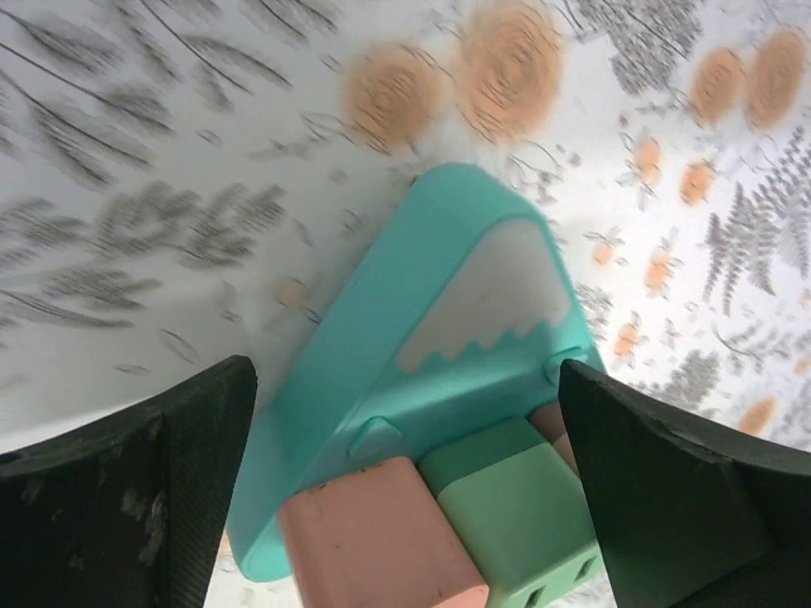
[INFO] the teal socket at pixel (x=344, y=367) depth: 13.3 centimetres
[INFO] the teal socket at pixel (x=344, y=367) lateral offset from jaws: Left: 1.6 centimetres
